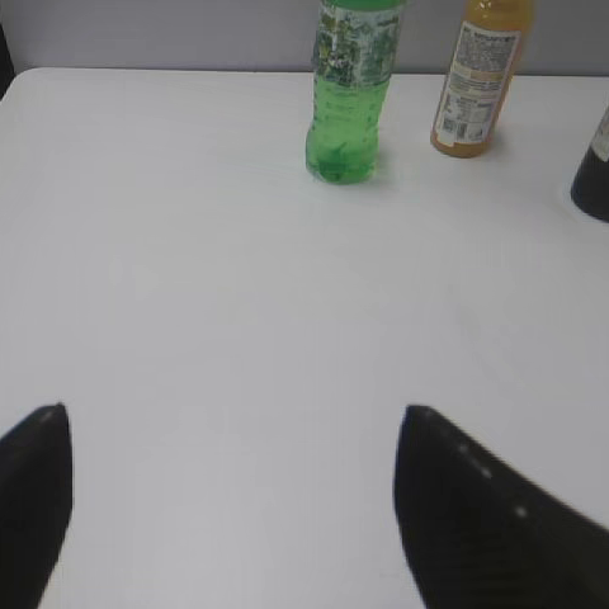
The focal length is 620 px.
| distance, fingertips to the bottle at pixel (359, 31) | 0.41 metres |
